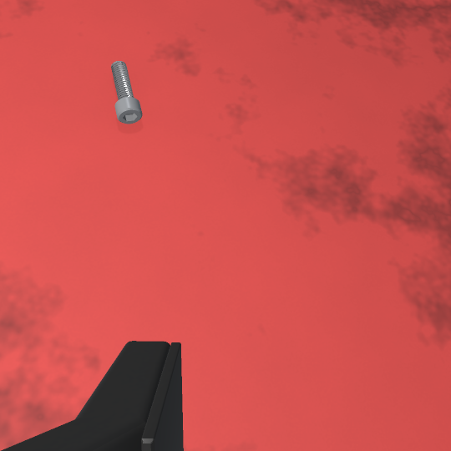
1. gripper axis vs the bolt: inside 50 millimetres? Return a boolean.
false
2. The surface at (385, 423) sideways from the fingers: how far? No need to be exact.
right 26 millimetres
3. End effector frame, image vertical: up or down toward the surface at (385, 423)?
down
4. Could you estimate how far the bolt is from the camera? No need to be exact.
213 millimetres
